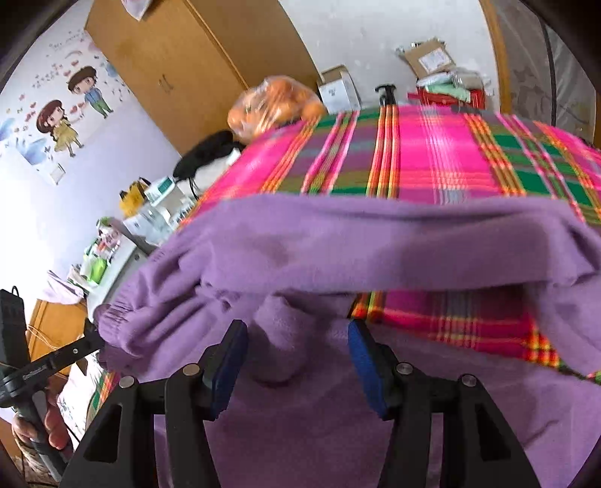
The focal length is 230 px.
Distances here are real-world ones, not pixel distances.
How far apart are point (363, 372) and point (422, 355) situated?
46mm

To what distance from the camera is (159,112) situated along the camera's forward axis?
0.918 m

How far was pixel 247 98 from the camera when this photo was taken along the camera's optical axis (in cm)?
56.7

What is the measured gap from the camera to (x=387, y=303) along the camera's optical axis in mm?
134

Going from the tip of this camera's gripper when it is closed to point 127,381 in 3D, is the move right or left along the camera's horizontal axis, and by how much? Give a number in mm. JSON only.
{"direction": "left", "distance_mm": 63}

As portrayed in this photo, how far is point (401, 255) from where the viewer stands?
119 millimetres

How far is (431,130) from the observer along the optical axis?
0.703 ft

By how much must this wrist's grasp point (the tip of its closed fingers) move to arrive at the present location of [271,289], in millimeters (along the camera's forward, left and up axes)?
(6, 17, 21)

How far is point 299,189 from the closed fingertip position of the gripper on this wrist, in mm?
163

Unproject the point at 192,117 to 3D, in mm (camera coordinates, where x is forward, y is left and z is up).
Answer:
(889, 527, 727)

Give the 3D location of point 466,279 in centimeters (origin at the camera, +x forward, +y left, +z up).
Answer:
(10.4, -9.4, -0.9)

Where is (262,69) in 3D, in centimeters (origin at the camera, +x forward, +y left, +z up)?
(68.0, 14.5, 78.8)

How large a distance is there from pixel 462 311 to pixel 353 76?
1.277 m

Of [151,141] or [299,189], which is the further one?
[151,141]

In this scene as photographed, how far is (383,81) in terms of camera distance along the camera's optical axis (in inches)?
32.65

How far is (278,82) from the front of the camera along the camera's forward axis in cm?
48.3

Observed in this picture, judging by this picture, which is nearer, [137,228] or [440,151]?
[440,151]

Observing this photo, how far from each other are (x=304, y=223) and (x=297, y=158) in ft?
0.550

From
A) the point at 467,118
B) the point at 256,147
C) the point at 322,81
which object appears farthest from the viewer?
the point at 322,81

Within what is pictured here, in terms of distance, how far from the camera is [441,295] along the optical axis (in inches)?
4.73

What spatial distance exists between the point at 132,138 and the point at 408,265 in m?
1.548

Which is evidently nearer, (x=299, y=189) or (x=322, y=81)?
(x=299, y=189)

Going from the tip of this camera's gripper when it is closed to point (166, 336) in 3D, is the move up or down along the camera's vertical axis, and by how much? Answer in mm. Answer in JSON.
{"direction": "down", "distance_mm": 23}

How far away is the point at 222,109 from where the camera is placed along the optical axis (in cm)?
78.4

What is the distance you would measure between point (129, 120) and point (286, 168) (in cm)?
138.5

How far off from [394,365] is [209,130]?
1.200m

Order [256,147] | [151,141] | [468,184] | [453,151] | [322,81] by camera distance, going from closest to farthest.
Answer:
[468,184], [453,151], [256,147], [322,81], [151,141]
